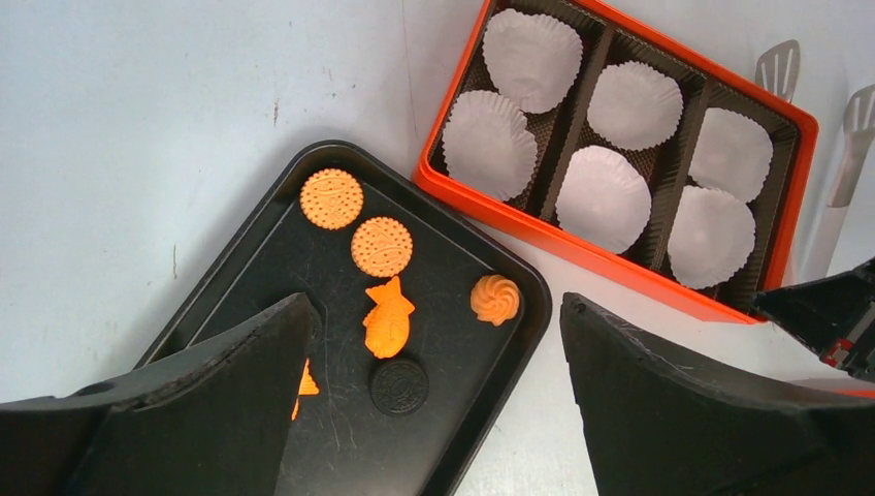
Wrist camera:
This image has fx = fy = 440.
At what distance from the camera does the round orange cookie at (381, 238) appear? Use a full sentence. The distance between the lens and the round orange cookie at (381, 238) is 35.7 cm.
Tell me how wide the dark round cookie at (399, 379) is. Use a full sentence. The estimated width of the dark round cookie at (399, 379) is 4.5 cm.
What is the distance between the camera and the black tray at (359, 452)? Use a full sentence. The distance from the camera to the black tray at (359, 452) is 34.3 cm.
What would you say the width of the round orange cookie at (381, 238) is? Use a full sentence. Width-wise, the round orange cookie at (381, 238) comes in at 4.9 cm.
